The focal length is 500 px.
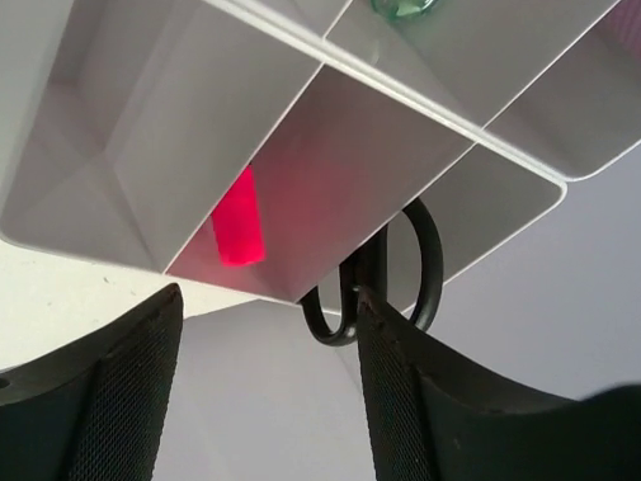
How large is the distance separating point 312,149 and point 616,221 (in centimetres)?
39.6

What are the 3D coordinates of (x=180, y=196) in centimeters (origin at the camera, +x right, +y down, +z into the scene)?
(-4.3, -1.4, 15.0)

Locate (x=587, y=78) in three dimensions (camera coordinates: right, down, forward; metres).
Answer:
(0.082, -0.050, 0.156)

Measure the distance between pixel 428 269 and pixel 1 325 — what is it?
304 millimetres

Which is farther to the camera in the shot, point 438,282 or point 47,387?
point 438,282

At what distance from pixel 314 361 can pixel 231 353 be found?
12.6 cm

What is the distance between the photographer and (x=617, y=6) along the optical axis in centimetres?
12.2

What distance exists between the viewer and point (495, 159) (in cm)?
18.1

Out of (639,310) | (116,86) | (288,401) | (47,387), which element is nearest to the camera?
(47,387)

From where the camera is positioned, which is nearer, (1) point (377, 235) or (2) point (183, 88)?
(2) point (183, 88)

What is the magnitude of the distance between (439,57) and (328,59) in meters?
0.043

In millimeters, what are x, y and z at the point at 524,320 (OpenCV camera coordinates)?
(213, 84, 533)

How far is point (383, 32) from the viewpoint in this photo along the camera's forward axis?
13.3cm

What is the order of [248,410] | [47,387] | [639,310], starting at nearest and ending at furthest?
[47,387] < [639,310] < [248,410]

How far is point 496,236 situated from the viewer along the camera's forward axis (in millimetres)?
189

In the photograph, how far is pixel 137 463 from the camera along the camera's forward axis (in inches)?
4.14

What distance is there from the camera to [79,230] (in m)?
0.153

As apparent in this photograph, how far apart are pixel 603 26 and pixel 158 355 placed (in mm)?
140

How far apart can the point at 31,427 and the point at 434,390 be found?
0.183ft

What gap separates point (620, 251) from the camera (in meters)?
0.468

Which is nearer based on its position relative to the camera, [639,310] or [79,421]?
[79,421]

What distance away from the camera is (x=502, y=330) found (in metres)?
0.549

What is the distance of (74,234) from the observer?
0.151 metres
